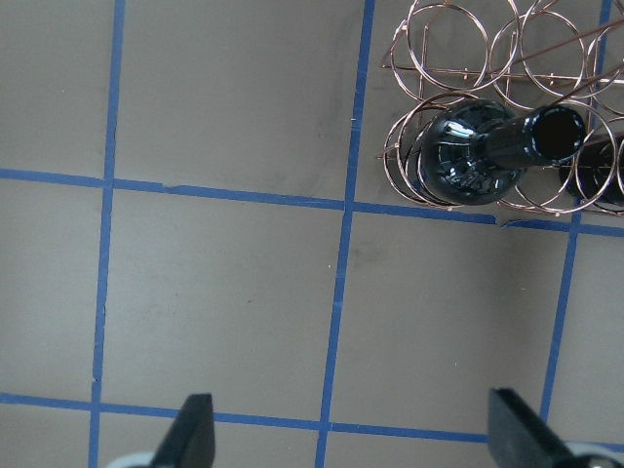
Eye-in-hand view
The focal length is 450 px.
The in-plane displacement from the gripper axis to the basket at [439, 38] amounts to 0.11 m right and 0.23 m up.
